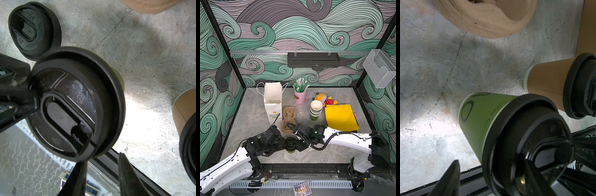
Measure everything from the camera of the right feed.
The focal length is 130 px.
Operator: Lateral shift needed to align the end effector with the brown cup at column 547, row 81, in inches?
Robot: 3.5 in right
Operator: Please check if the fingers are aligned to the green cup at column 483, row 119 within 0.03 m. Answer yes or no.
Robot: Yes
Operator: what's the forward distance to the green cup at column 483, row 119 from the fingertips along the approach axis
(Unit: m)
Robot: About 0.028 m
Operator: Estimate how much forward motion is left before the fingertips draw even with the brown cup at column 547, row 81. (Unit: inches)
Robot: About 4.7 in
